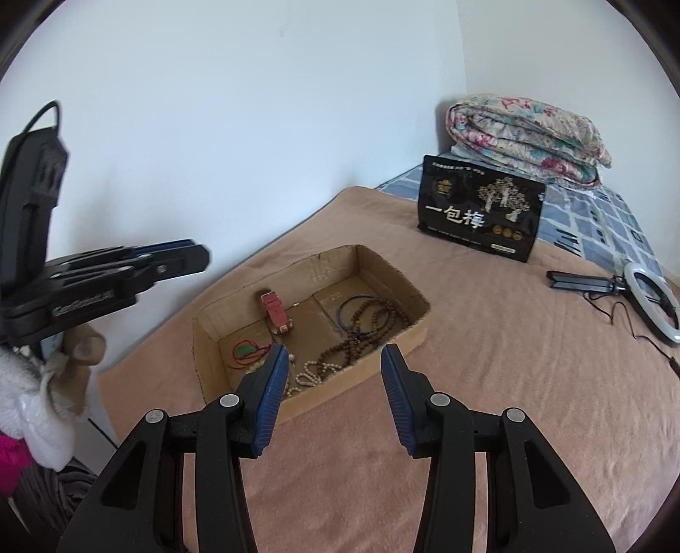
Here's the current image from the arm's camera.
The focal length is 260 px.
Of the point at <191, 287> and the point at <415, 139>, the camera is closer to the point at <191, 287>.
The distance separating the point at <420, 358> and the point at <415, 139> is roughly 32.8 inches.
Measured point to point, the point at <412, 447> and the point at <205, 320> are 12.7 inches apart.
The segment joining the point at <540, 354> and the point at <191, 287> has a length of 22.5 inches.
